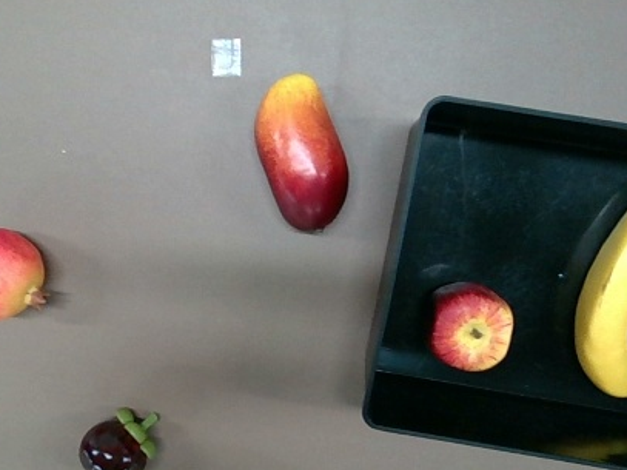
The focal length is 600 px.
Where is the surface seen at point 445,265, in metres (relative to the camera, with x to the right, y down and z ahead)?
(0.112, 0.027, 0.523)

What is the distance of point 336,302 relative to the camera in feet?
1.731

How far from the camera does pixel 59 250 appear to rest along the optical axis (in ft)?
1.698

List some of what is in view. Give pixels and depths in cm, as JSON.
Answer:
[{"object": "dark purple fruit", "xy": [116, 449], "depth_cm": 49.5}]

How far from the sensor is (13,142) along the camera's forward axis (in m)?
0.504

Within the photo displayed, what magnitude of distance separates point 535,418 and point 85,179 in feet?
1.410

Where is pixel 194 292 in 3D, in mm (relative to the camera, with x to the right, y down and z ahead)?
(-106, 51, 524)

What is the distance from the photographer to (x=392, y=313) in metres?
0.528

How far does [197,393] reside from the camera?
0.537 m

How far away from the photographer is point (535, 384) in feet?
1.770

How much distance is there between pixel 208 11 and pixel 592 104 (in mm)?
316

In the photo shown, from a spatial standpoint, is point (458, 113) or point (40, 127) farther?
point (40, 127)

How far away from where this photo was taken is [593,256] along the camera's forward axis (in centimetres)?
52.4

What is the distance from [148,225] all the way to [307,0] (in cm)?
22.7

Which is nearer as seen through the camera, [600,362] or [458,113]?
[458,113]

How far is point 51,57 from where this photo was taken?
0.494 m

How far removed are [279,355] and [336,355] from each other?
2.01 inches

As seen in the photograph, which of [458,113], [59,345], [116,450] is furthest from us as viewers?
[59,345]
